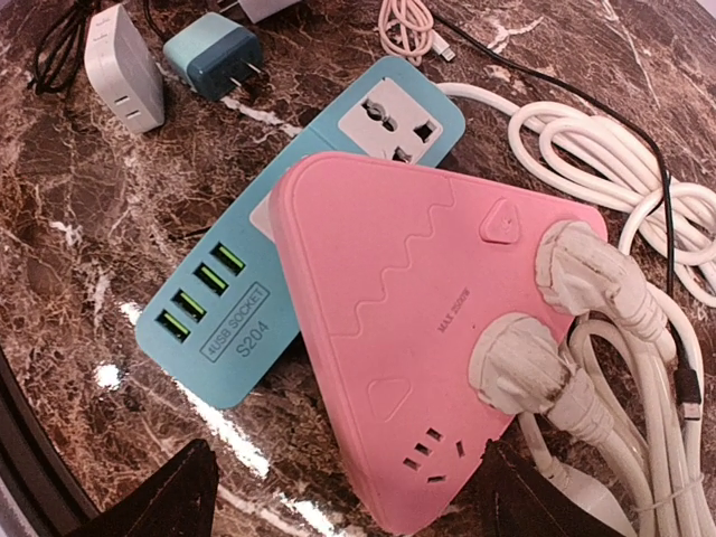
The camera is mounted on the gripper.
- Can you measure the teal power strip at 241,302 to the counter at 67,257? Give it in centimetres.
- Approx. 12.6 cm.
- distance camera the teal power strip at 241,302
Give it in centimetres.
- Approx. 13.0 cm.
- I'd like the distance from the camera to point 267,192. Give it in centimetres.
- Approx. 13.3 cm.
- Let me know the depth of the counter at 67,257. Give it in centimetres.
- Approx. 17.2 cm.
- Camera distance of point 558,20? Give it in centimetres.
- Approx. 21.0 cm.
